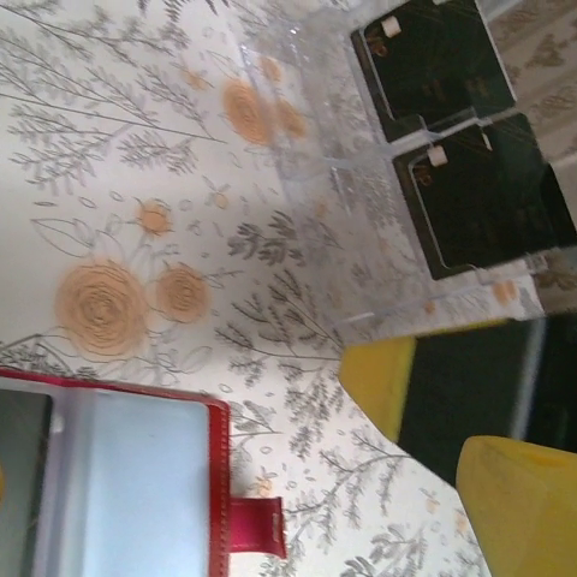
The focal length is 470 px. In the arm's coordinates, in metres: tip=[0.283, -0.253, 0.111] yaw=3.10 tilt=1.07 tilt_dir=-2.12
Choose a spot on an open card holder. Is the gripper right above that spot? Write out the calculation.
Open card holder: at (141, 475)
Going straight down, the gripper lands at: (56, 478)
Offset right in the image ≈ 0.032 m
Offset up in the image ≈ 0.001 m
Image right, in the arm's axes = (cos(yaw), sin(yaw)) = (cos(3.10), sin(3.10)) = (-0.999, 0.042)
Image up, in the arm's axes = (-sin(yaw), cos(yaw)) = (-0.042, -0.999)
Move = offset right × image right + offset up × image up = 0.032 × (-0.999, 0.042) + 0.001 × (-0.042, -0.999) = (-0.032, 0.000) m
New position = tip + move = (0.283, -0.253) + (-0.032, 0.000) = (0.251, -0.253) m
Length of the move = √((-0.032)² + 0.000²) = 0.032 m
Lined up (within 0.02 m)? 0.032 ≥ 0.02, so no
